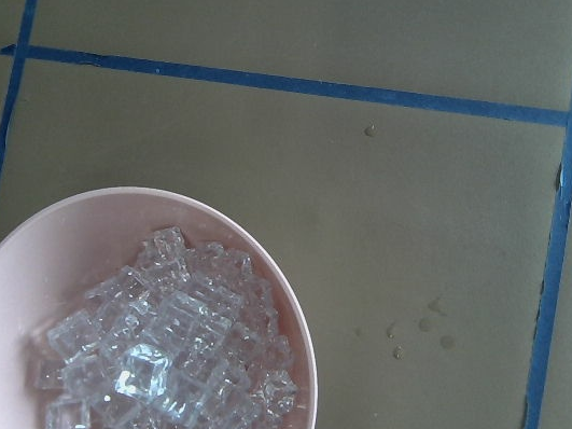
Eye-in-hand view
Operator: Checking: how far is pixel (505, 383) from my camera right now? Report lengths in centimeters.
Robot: The camera is 32.1 cm from pixel (505, 383).
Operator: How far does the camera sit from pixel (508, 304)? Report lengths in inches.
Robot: The depth is 12.7 in.
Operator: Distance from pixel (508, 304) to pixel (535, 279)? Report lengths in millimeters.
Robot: They're about 23 mm apart.
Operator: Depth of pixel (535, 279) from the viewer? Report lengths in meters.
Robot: 0.322 m, roughly.
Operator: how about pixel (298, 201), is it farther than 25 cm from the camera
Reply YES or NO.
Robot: YES
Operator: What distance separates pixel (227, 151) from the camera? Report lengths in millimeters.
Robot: Around 356 mm.
